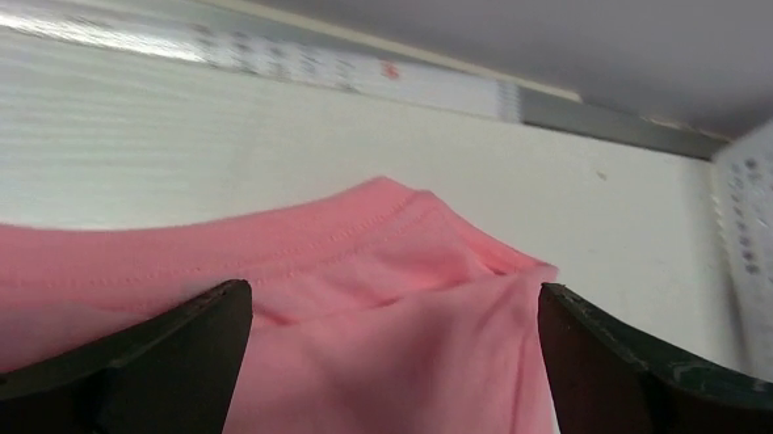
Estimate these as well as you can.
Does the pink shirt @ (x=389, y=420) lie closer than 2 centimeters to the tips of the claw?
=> no
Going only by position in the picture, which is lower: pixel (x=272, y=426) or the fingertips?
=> pixel (x=272, y=426)
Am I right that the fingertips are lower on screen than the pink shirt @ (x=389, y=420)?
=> no
